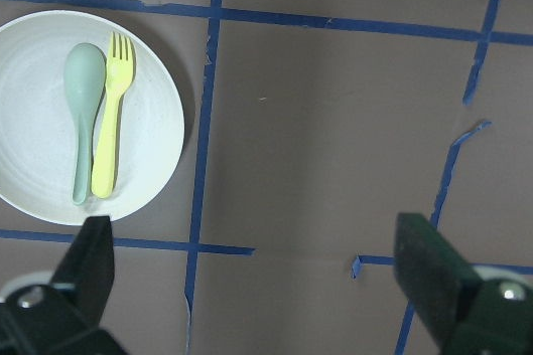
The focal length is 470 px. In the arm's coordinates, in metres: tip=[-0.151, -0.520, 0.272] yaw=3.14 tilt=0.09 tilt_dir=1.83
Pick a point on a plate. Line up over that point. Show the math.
Plate: pixel (10, 125)
Going straight down, the gripper lands at: (230, 66)
Error right in the image ≈ -0.204 m
Error up in the image ≈ -0.050 m
Image right, in the arm's axes = (cos(yaw), sin(yaw)) = (cos(3.14), sin(3.14)) = (-1.000, 0.002)
Image up, in the arm's axes = (-sin(yaw), cos(yaw)) = (-0.002, -1.000)
Move = error right · image right + error up · image up = -0.204 · (-1.000, 0.002) + (-0.050) · (-0.002, -1.000) = (0.204, 0.050) m
New position = tip + move = (-0.151, -0.520) + (0.204, 0.050) = (0.053, -0.470) m
Distance to move = √(0.204² + 0.050²) = 0.210 m
Lined up before moving (within 0.02 m)? 0.210 ≥ 0.02, so no
